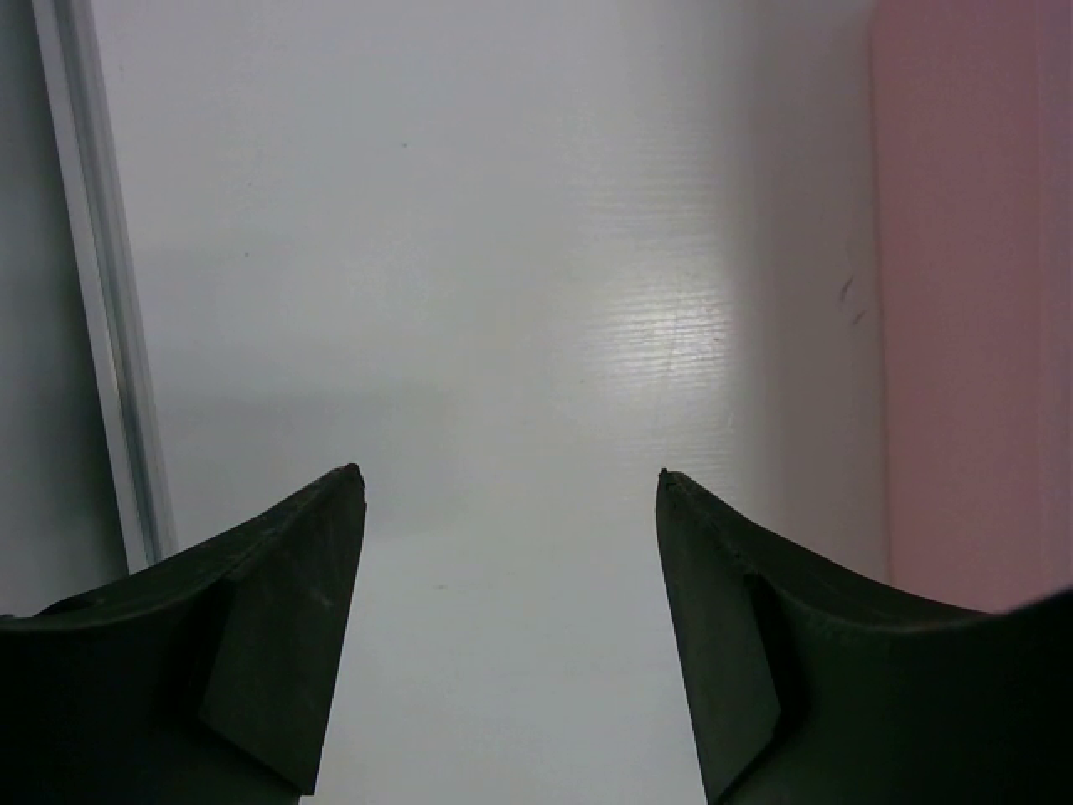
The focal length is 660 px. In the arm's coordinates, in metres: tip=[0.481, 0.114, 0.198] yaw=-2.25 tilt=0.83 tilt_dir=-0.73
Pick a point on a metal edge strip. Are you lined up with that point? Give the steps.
Metal edge strip: pixel (101, 285)
Where the gripper would land if lowered straight down: (506, 424)
Error right in the picture ≈ -0.192 m
Error up in the picture ≈ 0.069 m
Picture right, in the arm's axes = (cos(yaw), sin(yaw)) = (cos(-2.25), sin(-2.25)) = (-0.628, -0.778)
Picture up, in the arm's axes = (-sin(yaw), cos(yaw)) = (0.778, -0.628)
Move = error right · picture right + error up · picture up = -0.192 · (-0.628, -0.778) + 0.069 · (0.778, -0.628) = (0.174, 0.106) m
Target = tip + move = (0.481, 0.114) + (0.174, 0.106) = (0.655, 0.220) m
Distance to move = √(0.174² + 0.106²) = 0.204 m
Lined up (within 0.02 m)? 0.204 ≥ 0.02, so no
